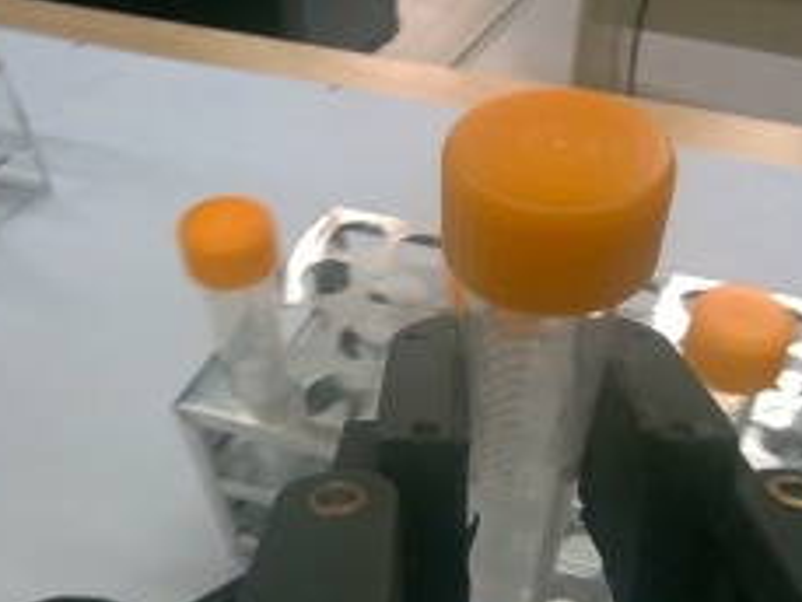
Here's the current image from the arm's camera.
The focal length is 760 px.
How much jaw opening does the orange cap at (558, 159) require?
It measures about 1.9 cm.

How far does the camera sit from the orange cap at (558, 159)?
6.2 cm or so.

